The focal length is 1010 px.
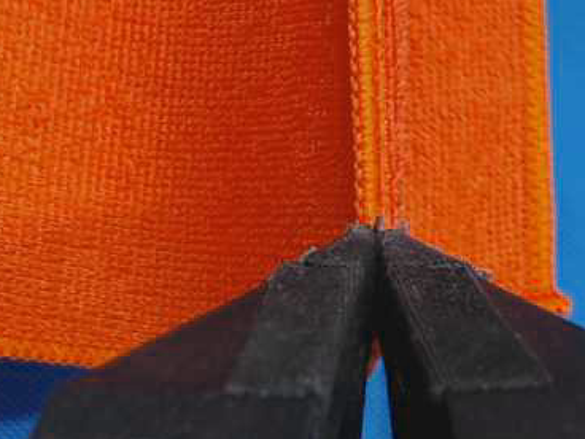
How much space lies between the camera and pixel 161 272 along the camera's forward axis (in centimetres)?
18.8

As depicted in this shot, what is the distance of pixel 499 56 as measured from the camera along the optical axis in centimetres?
19.6

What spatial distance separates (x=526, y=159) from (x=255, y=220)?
54mm

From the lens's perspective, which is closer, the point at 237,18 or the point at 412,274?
the point at 412,274

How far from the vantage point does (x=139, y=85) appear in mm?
193

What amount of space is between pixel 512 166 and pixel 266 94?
0.049 meters

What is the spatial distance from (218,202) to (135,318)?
0.086 feet

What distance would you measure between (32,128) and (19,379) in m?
0.047

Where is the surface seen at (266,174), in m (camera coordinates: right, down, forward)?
(-0.005, -0.008, 0.186)

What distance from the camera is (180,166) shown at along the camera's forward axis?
0.628ft

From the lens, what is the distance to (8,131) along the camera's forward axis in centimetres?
19.0

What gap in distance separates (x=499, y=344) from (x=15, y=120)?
0.127m

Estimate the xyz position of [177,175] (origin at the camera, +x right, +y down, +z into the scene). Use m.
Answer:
(-0.022, -0.008, 0.191)

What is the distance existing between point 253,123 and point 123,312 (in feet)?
0.138

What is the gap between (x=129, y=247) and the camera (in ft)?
0.621

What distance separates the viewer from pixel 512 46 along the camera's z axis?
7.72 inches

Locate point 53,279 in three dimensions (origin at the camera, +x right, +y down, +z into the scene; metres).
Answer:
(-0.044, 0.011, 0.187)

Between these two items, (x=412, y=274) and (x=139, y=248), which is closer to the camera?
(x=412, y=274)

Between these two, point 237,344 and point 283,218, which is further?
point 283,218

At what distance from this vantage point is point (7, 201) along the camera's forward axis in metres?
0.189

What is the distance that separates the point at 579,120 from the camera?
22.7cm
